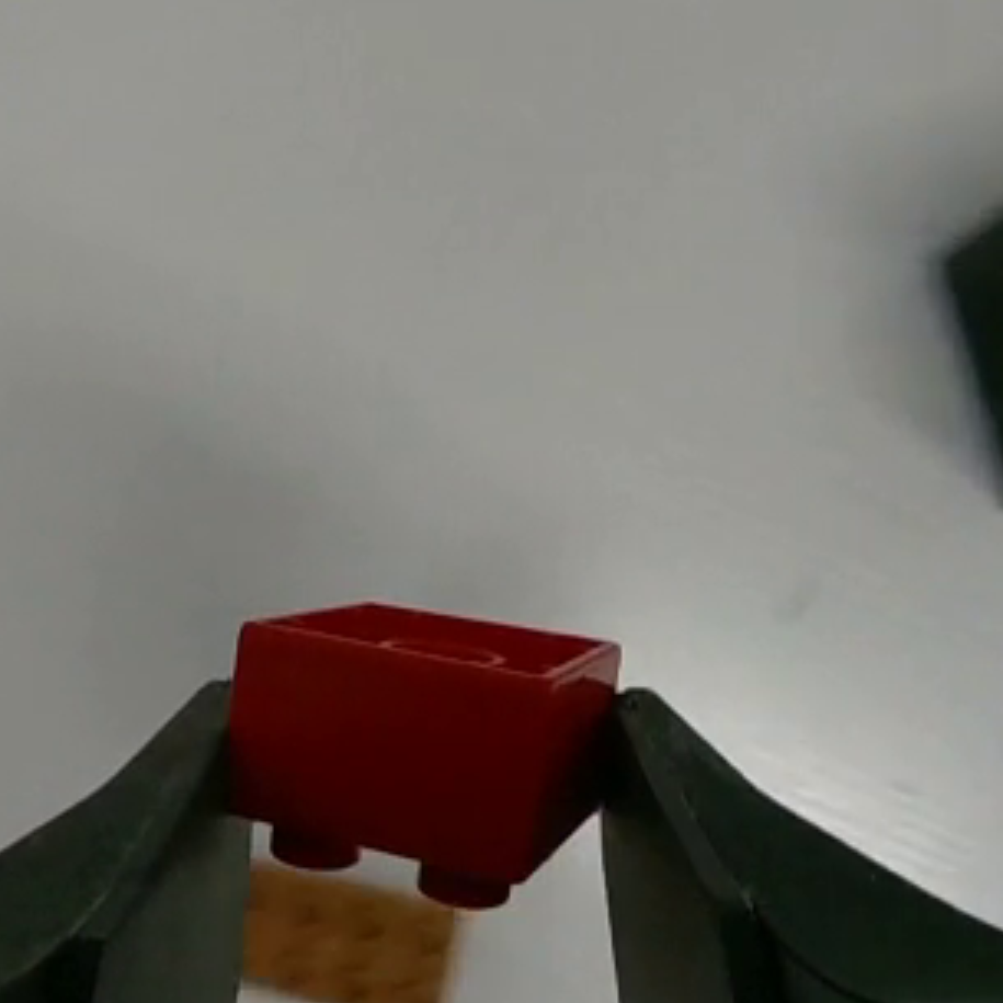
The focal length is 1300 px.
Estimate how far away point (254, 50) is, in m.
0.367
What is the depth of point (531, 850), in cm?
12.2
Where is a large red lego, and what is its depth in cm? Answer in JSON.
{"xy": [415, 734], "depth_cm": 12.3}
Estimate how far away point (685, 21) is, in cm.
36.6
